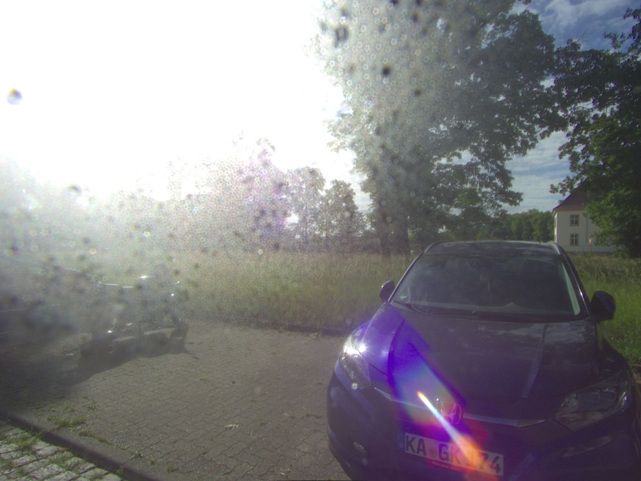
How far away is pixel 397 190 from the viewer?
22.4 meters

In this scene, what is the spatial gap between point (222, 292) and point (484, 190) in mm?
23774

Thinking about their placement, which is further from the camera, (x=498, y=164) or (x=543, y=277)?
(x=498, y=164)

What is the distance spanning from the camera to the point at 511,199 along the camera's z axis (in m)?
27.2

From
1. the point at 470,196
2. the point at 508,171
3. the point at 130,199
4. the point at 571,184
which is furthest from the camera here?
the point at 130,199

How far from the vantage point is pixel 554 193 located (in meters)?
44.4

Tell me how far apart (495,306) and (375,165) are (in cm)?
1729

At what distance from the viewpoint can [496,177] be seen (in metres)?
26.4

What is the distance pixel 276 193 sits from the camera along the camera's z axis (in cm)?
5808

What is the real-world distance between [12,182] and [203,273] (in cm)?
8521

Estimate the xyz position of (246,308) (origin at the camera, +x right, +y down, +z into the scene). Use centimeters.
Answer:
(-156, 136, 817)

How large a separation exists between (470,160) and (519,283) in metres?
24.5

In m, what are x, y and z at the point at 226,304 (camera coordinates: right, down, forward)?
(-2.04, 1.34, 8.52)

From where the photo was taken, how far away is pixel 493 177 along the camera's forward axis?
26838 mm

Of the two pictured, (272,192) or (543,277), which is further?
(272,192)

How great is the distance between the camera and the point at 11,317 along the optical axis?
27.4ft

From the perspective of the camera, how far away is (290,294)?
8341mm

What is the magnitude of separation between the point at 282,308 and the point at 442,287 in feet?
12.4

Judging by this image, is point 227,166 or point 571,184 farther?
point 227,166

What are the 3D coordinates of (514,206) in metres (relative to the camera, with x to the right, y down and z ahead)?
(13.07, -2.22, 26.72)

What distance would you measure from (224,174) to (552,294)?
57.4 m

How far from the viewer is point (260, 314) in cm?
793

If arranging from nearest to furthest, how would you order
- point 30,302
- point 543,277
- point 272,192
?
point 543,277, point 30,302, point 272,192
